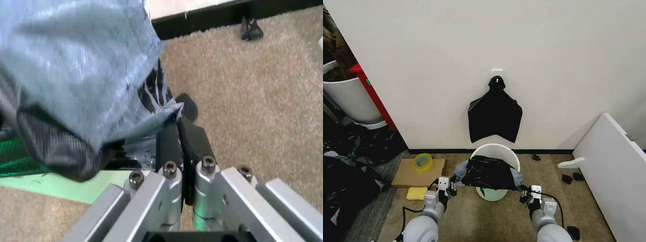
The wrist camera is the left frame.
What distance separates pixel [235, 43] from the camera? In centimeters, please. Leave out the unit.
41.7

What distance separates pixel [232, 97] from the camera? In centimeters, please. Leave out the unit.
36.7

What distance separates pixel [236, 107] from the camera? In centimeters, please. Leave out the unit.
35.6

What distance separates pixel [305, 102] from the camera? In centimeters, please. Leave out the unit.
33.2

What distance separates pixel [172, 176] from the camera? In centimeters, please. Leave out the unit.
8.5

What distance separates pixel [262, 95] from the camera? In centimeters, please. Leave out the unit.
35.5

